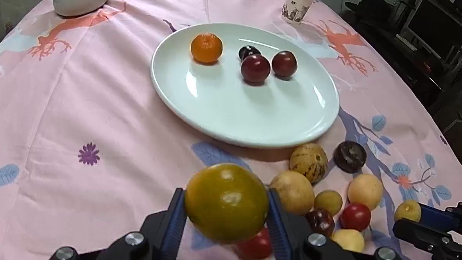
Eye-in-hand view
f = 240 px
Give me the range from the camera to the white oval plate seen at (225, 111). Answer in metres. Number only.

0.287

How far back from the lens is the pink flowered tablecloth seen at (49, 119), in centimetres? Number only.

23.5

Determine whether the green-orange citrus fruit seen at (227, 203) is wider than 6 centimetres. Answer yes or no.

no

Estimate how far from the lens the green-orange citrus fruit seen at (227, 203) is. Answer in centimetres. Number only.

10.1

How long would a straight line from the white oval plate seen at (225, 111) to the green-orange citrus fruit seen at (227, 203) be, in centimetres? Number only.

19.5

